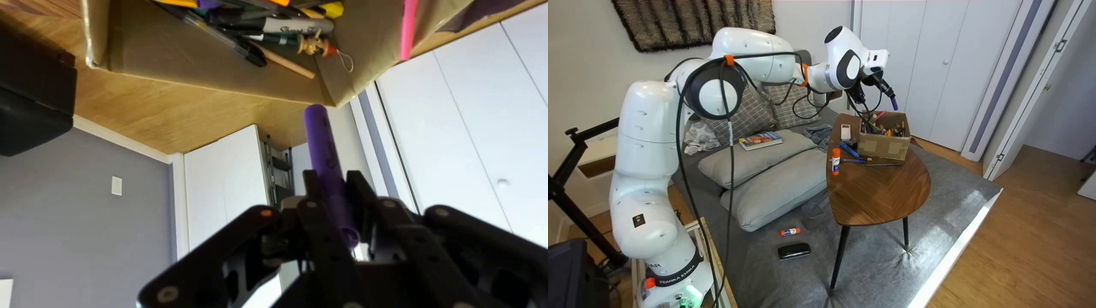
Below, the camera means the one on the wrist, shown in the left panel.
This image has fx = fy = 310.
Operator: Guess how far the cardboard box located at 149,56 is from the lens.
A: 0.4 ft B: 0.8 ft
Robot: B
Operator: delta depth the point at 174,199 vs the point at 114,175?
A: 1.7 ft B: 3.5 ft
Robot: A
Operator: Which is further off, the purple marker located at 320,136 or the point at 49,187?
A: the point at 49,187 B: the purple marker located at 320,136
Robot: A
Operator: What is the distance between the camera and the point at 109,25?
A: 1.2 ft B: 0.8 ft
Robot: B
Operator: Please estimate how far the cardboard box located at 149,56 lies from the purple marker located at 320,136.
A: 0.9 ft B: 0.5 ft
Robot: B
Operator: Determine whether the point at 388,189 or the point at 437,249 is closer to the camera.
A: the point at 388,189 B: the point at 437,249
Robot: B
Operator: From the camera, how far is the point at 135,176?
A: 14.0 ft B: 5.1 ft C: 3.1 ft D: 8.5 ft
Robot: D
